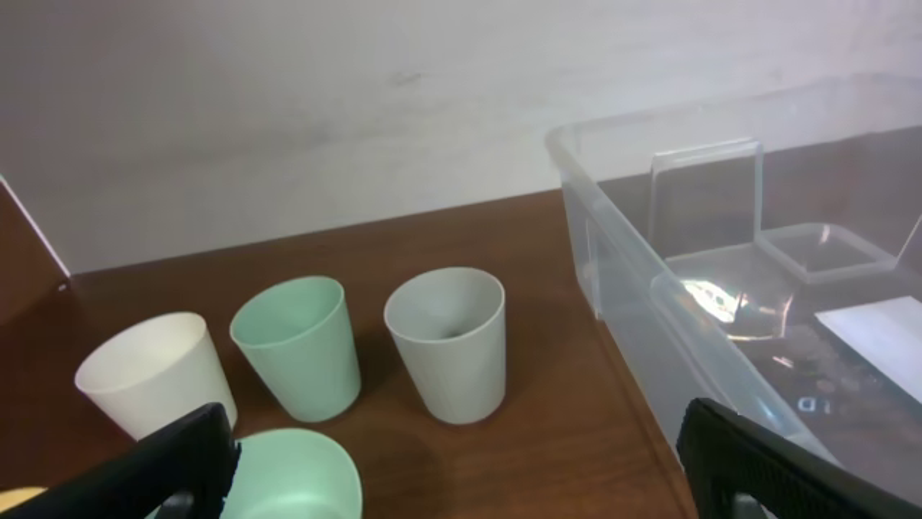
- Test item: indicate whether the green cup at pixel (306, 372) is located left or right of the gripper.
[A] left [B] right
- [A] left
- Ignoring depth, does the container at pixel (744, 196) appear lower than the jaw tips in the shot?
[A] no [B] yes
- [A] no
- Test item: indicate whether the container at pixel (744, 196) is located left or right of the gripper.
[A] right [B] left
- [A] right
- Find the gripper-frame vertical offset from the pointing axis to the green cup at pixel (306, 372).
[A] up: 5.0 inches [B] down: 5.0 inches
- [B] down: 5.0 inches
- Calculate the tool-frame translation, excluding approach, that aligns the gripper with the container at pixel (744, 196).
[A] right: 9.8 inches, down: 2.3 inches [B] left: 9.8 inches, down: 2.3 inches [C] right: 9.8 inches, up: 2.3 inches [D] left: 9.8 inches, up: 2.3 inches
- [A] right: 9.8 inches, down: 2.3 inches
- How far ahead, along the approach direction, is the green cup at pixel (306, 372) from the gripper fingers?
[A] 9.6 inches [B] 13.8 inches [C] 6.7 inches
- [C] 6.7 inches
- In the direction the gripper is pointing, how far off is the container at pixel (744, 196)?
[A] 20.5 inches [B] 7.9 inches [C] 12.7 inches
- [C] 12.7 inches
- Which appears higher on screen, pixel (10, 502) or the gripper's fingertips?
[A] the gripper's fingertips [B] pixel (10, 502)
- [A] the gripper's fingertips
